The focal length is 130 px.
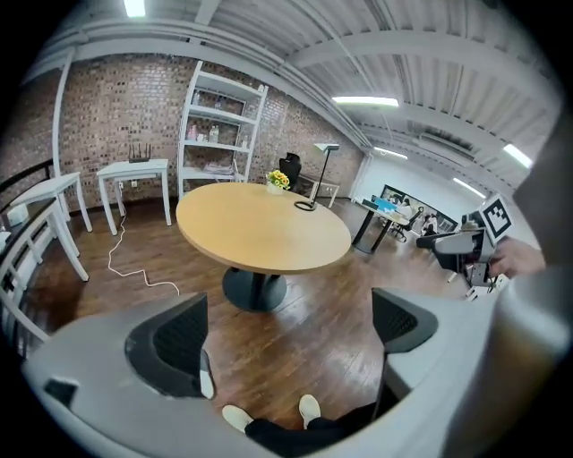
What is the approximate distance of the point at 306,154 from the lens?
385.4cm

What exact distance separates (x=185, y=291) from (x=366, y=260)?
2.58 metres

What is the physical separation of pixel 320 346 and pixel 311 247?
91.0cm

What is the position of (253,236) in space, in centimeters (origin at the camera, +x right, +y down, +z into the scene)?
(-14.4, 3.8, 53.4)

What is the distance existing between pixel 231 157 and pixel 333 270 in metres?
2.83

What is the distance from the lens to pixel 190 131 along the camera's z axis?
1.37 meters

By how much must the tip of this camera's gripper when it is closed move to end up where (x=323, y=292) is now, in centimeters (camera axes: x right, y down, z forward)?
(36.4, 66.4, 125.1)

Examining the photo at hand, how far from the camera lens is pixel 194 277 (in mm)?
1105

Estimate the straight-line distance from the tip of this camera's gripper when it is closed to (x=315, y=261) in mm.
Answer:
403

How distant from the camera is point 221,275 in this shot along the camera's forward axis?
1.23m

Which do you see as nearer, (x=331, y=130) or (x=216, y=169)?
(x=216, y=169)

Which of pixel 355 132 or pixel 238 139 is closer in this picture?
pixel 238 139

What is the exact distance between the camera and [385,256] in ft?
8.19

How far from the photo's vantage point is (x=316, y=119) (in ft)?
11.04

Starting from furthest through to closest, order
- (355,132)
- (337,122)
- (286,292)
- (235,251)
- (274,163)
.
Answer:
(355,132), (337,122), (274,163), (286,292), (235,251)

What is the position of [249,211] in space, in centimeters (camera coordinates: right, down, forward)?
(-21.8, -8.6, 71.5)

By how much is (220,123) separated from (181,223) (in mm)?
2612

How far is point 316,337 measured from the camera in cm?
90.9

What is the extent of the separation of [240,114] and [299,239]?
9.552ft

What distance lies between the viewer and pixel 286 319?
3.304 ft

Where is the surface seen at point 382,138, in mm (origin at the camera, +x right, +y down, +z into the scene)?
(3744, -3590, 4197)

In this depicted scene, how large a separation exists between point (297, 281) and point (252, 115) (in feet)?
10.13

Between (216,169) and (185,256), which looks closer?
(185,256)

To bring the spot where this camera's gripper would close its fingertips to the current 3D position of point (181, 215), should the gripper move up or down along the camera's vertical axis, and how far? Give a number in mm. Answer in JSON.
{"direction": "up", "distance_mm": 107}

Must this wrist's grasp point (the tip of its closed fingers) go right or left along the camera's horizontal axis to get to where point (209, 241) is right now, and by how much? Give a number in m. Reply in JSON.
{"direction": "left", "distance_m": 0.287}

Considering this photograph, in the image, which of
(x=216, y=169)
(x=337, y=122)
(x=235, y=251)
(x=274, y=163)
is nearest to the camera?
(x=235, y=251)

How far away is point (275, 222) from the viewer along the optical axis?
0.69 meters
